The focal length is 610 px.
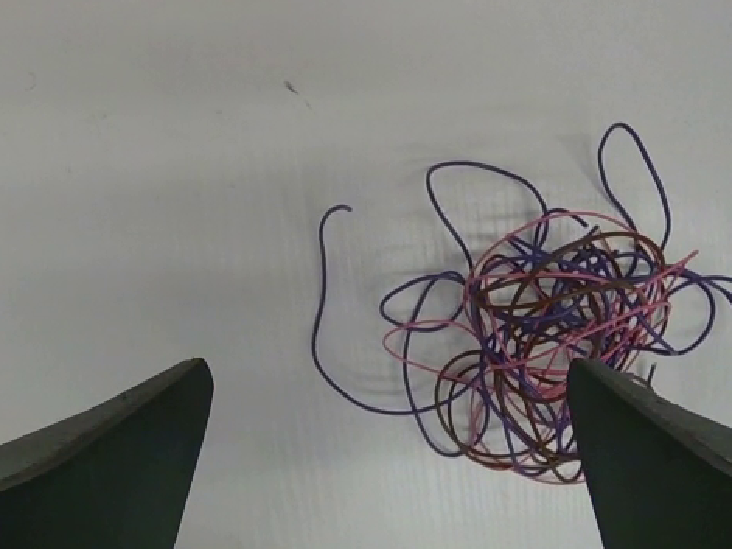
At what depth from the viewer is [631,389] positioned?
0.115m

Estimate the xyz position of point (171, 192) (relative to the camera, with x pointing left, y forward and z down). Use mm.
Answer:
(89, 278, -36)

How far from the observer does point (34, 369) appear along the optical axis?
28.1 cm

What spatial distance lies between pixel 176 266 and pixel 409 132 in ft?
0.399

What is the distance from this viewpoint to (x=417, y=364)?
10.97 inches

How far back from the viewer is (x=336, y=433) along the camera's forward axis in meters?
0.281

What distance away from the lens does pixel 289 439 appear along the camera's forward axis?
281 mm

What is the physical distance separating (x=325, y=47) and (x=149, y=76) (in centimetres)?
7.9

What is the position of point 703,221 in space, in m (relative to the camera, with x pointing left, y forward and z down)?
(-0.154, 0.274, -0.024)

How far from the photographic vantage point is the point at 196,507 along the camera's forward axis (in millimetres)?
283

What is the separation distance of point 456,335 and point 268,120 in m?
0.129

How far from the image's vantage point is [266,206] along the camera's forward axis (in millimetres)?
277

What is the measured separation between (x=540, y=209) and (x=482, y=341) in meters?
0.069

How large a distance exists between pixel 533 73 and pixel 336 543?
236 mm

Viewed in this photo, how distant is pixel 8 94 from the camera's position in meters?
0.277

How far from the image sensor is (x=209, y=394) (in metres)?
0.149

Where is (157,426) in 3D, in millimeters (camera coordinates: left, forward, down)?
(41, 117, 30)

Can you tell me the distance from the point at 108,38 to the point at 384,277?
6.38 inches
